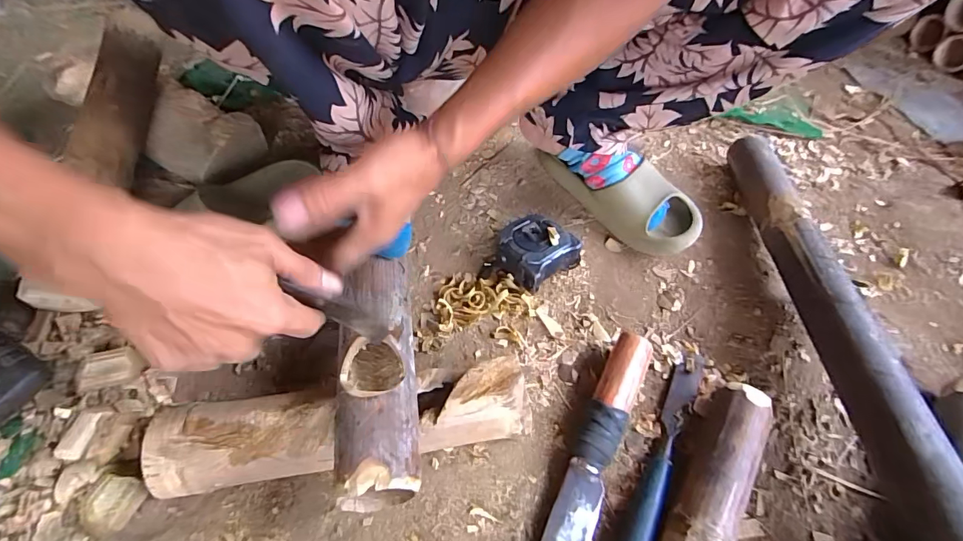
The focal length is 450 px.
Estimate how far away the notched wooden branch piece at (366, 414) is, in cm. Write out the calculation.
Edge pixels: (367, 260), (379, 509)
True size ≈ 21.4 cm
Apparent size = √((379 − 367)² + (509 − 260)²) = 249 px
Distance from the camera = focal length × true size ÷ apparent size = 450 × 21.4 ÷ 249 = 38.7 cm
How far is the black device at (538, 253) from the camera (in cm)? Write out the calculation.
Edge pixels: (513, 220), (566, 271)
True size ≈ 8.6 cm
Apparent size = √((566 − 513)² + (271 − 220)²) = 74 px
Distance from the camera = focal length × true size ÷ apparent size = 450 × 8.6 ÷ 74 = 52.3 cm
